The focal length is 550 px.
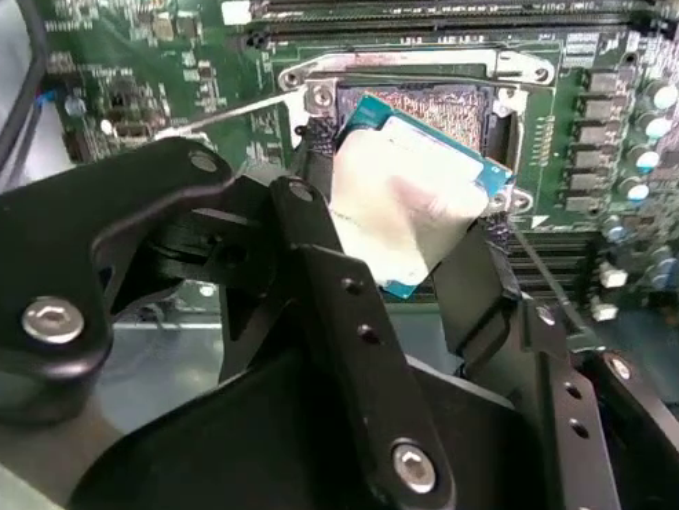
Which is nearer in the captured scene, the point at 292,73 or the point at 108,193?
the point at 108,193

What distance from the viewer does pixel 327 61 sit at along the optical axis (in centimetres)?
20.0

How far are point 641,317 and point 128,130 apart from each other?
246 millimetres

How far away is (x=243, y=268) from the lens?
0.108 meters

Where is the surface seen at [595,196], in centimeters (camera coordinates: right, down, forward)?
(10.9, -2.5, 22.8)

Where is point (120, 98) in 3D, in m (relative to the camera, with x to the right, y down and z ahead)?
(-0.085, -0.061, 0.211)

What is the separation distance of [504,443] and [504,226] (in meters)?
0.079

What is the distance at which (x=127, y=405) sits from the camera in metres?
0.240

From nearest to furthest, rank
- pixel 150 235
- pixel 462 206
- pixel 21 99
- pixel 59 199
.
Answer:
pixel 59 199 → pixel 150 235 → pixel 462 206 → pixel 21 99

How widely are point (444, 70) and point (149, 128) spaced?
0.372 feet

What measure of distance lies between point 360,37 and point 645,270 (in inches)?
6.67

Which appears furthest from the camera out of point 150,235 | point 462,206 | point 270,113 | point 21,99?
point 270,113

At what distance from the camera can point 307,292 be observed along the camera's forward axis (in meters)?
0.084

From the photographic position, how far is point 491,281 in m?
0.131

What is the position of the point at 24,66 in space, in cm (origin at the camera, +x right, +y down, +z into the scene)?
(-12.9, -7.7, 22.3)

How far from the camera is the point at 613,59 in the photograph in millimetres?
194

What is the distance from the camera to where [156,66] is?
20.7 centimetres

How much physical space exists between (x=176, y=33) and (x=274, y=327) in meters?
0.150

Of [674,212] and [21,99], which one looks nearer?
[21,99]

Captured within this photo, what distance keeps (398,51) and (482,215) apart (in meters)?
0.080

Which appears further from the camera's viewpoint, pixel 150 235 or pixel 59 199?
pixel 150 235

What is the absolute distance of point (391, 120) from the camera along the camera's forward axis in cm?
13.4

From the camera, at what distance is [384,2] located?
0.185 meters
